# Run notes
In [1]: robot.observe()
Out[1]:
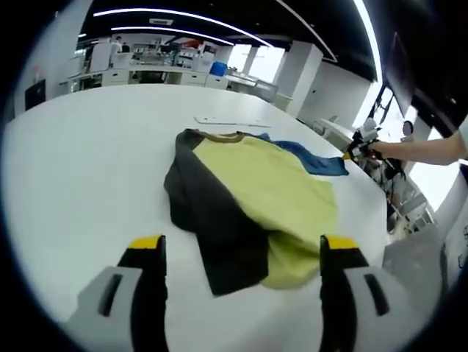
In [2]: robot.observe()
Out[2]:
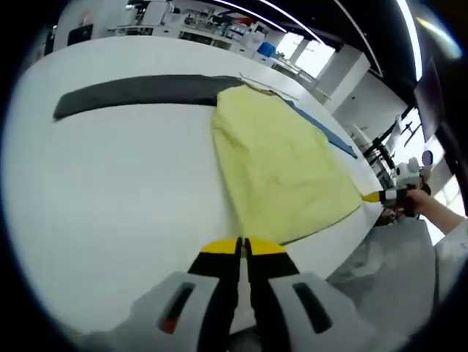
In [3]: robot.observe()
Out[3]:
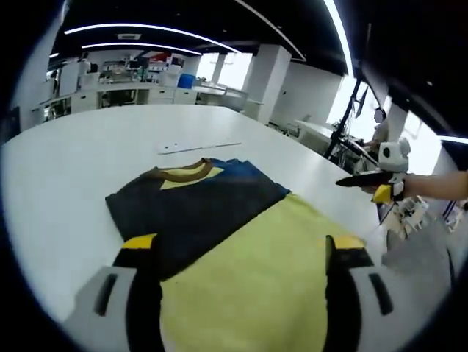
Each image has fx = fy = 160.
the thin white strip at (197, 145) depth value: 43.7 centimeters
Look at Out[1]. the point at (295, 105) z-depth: 391.1 centimeters
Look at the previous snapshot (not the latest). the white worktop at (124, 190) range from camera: 11.7 centimeters
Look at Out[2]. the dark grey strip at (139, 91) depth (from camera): 20.2 centimeters
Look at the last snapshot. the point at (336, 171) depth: 61.5 centimeters
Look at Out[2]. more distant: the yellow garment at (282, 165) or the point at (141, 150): The yellow garment at (282, 165)
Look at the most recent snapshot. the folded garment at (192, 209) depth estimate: 23.0 centimeters
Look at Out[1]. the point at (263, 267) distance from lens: 14.9 centimeters
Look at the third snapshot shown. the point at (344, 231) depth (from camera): 27.1 centimeters
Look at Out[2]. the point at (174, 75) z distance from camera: 28.0 centimeters
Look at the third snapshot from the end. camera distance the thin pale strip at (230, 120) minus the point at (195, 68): -144.5 centimeters
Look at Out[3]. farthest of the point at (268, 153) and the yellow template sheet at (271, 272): The point at (268, 153)
